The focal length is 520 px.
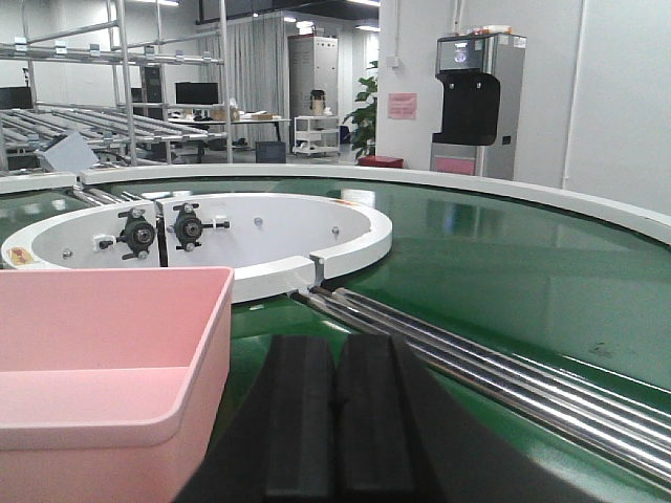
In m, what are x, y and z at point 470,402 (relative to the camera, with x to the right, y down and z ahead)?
(0.121, 0.150, 0.465)

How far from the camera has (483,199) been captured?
4.386 feet

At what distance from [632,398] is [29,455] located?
1.522 feet

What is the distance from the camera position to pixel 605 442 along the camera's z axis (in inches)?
16.03

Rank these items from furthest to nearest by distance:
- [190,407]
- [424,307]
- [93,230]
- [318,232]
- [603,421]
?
[318,232]
[93,230]
[424,307]
[603,421]
[190,407]

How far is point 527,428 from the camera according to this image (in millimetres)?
426

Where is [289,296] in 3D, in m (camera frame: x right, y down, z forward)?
(-0.060, 0.082, 0.695)

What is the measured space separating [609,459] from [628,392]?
10.5 cm

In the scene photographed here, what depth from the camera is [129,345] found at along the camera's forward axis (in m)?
0.506

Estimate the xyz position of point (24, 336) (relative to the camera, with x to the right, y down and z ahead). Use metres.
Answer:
(-0.294, 0.097, 0.497)

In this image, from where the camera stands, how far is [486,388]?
1.574 ft

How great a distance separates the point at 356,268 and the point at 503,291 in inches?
8.15

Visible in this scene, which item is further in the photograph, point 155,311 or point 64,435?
point 155,311

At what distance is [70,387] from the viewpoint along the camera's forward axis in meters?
0.481

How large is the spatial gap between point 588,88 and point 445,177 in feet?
6.326

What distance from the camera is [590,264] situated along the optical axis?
833 mm

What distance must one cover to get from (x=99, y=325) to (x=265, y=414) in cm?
46.9

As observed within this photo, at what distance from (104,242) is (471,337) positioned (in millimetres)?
730

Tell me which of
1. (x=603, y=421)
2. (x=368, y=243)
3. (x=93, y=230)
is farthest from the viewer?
(x=93, y=230)

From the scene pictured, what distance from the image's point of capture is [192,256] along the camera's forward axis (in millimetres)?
1147

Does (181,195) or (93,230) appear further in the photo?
(181,195)

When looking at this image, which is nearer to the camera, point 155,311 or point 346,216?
point 155,311

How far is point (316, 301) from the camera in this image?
0.676 m
